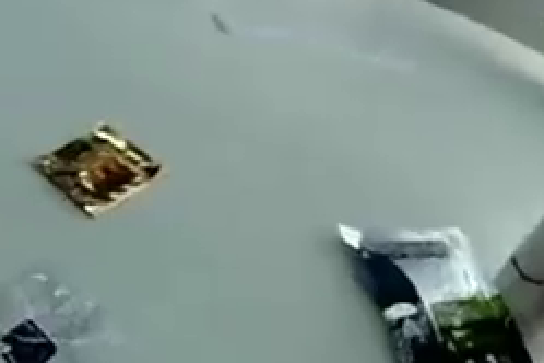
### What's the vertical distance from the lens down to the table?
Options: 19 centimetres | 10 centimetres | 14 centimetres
19 centimetres

